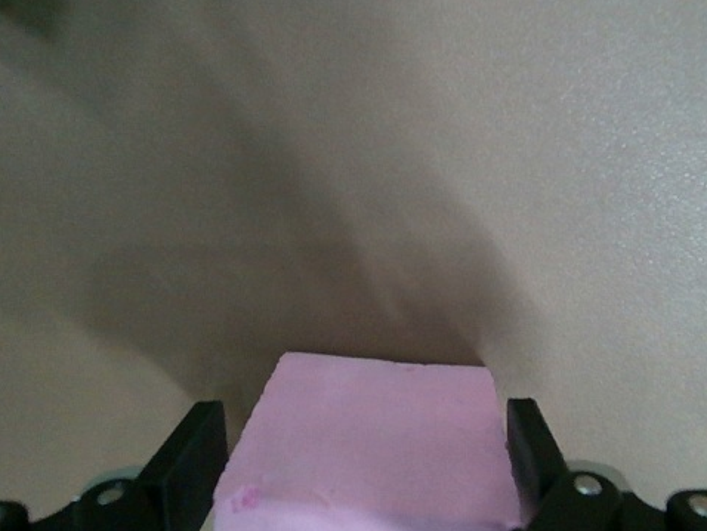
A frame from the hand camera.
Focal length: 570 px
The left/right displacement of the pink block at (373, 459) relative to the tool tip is 0.4 centimeters to the right.
